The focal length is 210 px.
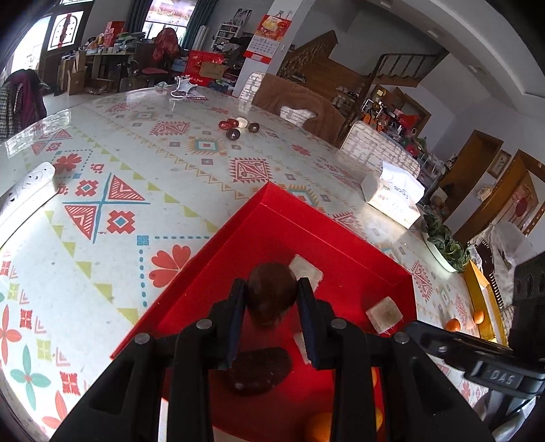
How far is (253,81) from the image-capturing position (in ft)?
2.536

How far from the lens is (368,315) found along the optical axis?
0.627 feet

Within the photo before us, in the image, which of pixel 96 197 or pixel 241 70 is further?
pixel 241 70

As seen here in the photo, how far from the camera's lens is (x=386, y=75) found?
10.428 feet

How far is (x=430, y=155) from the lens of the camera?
291.0 centimetres

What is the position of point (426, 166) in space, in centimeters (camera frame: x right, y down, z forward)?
(290.3, -117.8, 303.1)

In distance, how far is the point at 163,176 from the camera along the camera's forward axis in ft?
0.777

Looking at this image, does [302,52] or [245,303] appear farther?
[302,52]

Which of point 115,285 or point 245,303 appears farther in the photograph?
point 115,285

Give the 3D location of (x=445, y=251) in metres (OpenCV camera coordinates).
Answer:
(0.446, 0.058, 0.402)

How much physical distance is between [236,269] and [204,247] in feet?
0.149

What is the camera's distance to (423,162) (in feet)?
10.015

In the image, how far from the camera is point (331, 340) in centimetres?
7.4

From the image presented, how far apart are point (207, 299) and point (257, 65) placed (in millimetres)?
2682

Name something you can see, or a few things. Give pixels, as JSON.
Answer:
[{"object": "shallow red cardboard tray", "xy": [238, 221]}]

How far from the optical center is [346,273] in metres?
0.240

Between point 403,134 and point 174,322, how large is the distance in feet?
10.989

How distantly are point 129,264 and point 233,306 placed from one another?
0.119m
